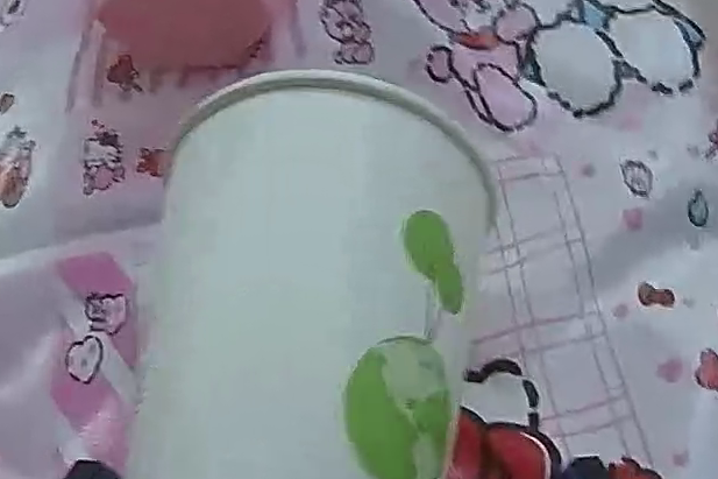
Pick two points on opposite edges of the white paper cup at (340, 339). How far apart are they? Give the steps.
Actual span ≈ 5.4 cm
Edge pixels: (145, 307), (465, 361)
Span in pixels = sqrt((465 - 145)^2 + (361 - 307)^2) = 325 px
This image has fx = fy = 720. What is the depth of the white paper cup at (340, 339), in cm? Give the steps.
Depth = focal length * actual span / span in pixels = 720 * 5.4 / 325 = 12.0 cm
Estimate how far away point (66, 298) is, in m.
0.197
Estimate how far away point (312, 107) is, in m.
0.118
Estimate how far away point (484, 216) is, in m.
0.131
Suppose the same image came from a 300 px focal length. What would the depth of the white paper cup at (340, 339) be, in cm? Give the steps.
Depth = focal length * actual span / span in pixels = 300 * 5.4 / 325 = 5.0 cm
